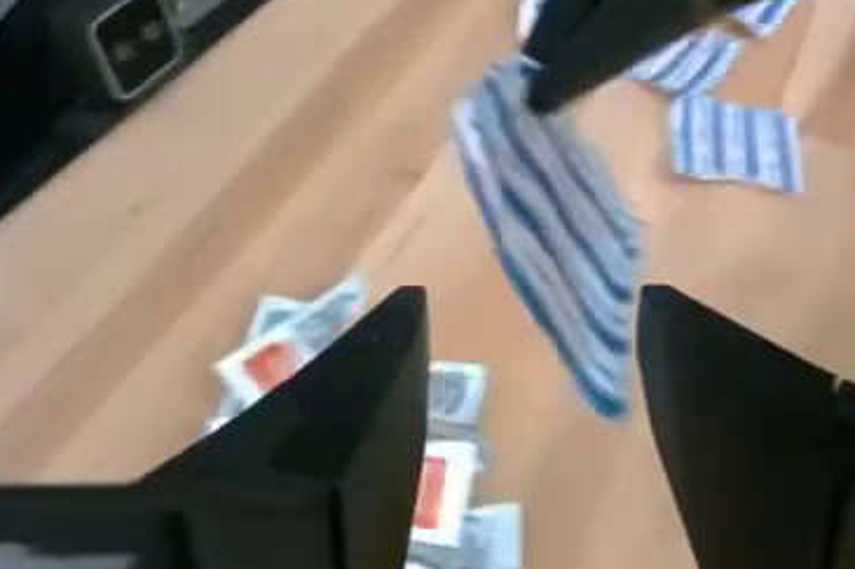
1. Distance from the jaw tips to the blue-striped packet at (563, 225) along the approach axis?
around 3.7 centimetres
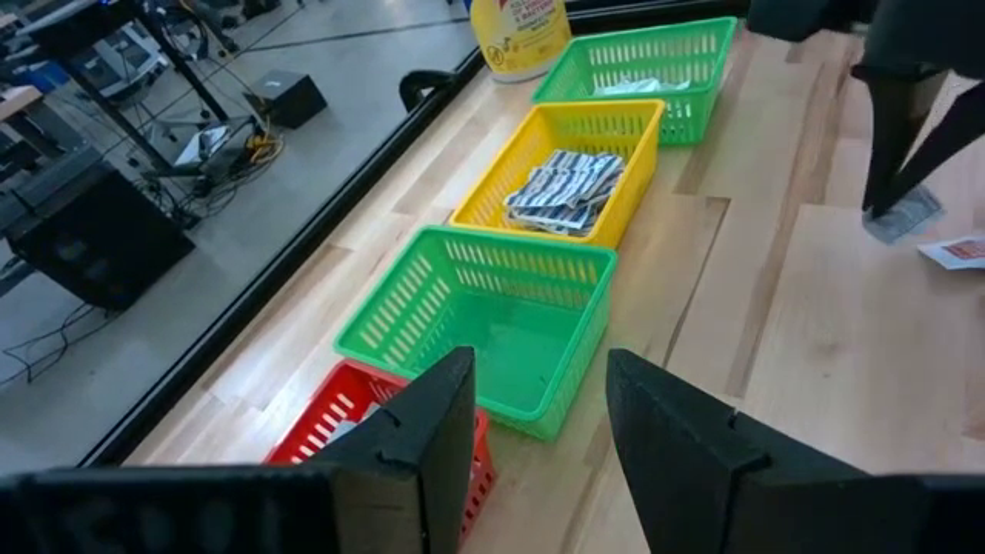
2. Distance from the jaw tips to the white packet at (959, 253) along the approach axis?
around 16.3 centimetres
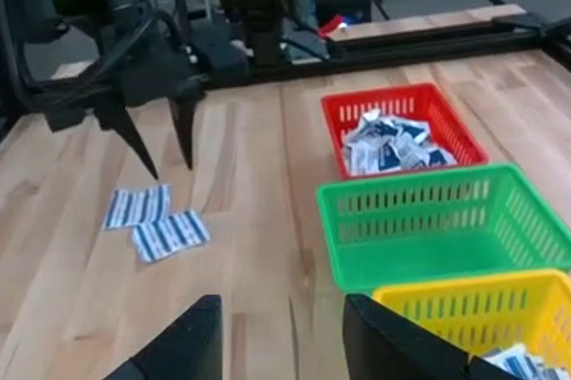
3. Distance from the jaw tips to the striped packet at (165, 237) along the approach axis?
around 32.8 centimetres
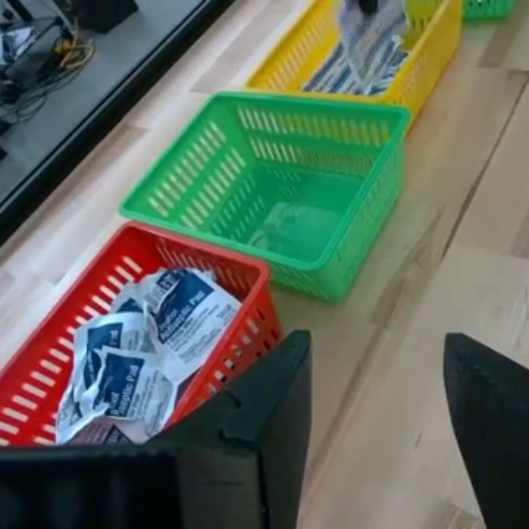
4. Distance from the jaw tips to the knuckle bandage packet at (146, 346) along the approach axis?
around 10.8 centimetres
